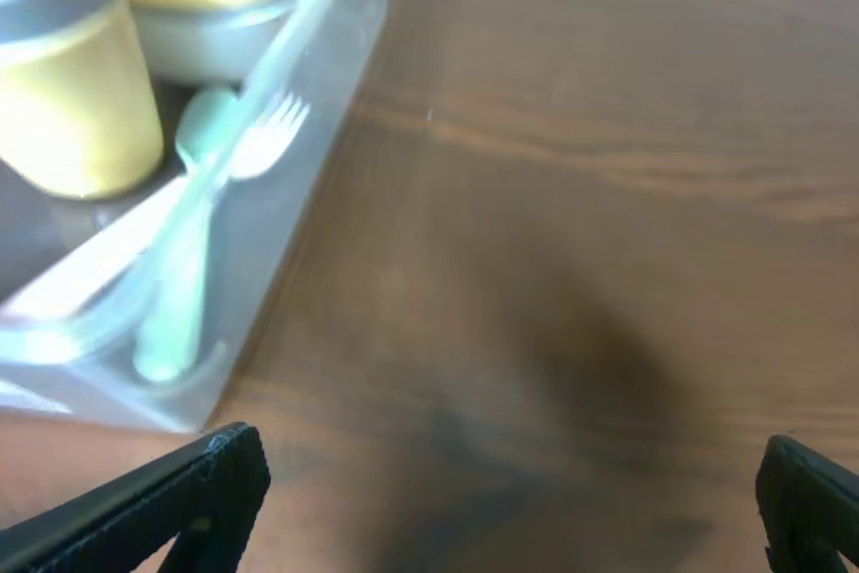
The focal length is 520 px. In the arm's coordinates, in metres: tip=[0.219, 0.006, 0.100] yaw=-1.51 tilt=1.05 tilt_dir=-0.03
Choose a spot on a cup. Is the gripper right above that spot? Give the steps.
Cup: pixel (66, 96)
Where the gripper would land: (457, 556)
Offset right in the image ~ -0.161 m
Offset up in the image ~ 0.141 m
Image right, in the arm's axes = (cos(yaw), sin(yaw)) = (cos(-1.51), sin(-1.51)) = (0.061, -0.998)
Image up, in the arm's axes = (-sin(yaw), cos(yaw)) = (0.998, 0.061)
Move = offset right * image right + offset up * image up = -0.161 * (0.061, -0.998) + 0.141 * (0.998, 0.061) = (0.131, 0.169) m
New position = tip + move = (0.219, 0.006) + (0.131, 0.169) = (0.350, 0.175) m
Length of the move = sqrt(0.131**2 + 0.169**2) = 0.214 m
Lined up (within 0.02 m)? 0.214 >= 0.02, so no
